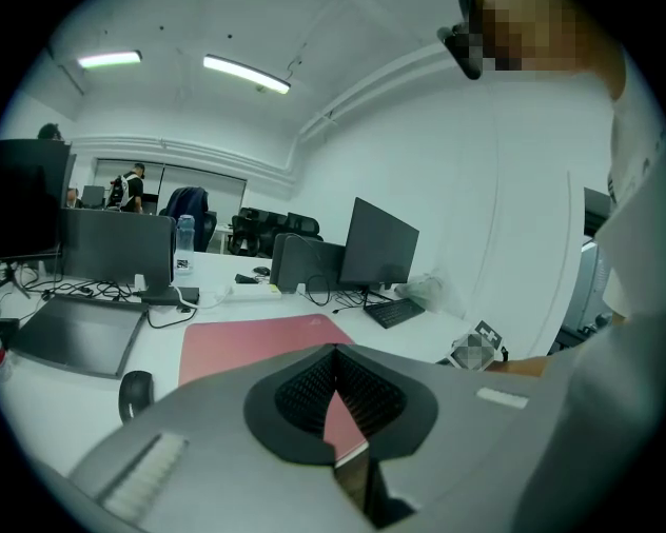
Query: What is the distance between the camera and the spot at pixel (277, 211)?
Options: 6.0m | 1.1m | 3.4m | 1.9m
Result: 3.4m
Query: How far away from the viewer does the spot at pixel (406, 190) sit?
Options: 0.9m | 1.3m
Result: 1.3m
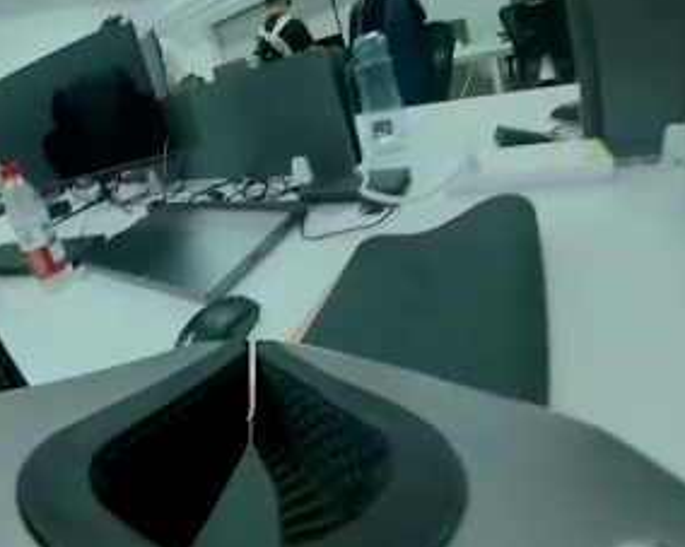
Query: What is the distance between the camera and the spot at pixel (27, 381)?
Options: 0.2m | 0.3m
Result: 0.3m
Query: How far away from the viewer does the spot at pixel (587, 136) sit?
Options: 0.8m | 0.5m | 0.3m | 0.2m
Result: 0.5m
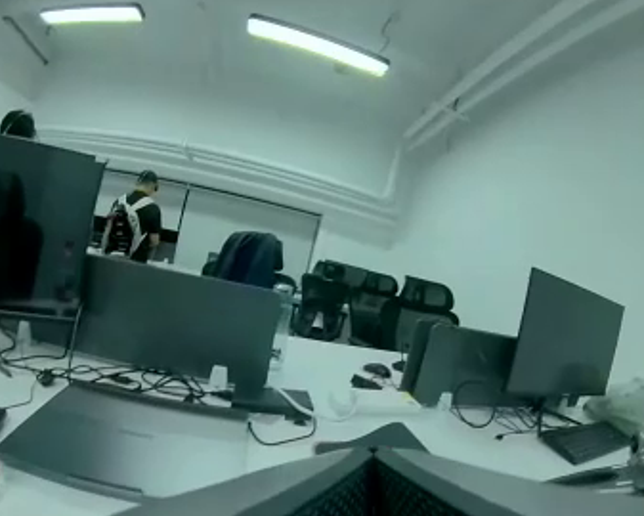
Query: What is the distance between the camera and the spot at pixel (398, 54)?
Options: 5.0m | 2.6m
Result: 2.6m
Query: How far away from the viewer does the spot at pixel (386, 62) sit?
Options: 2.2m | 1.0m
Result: 2.2m
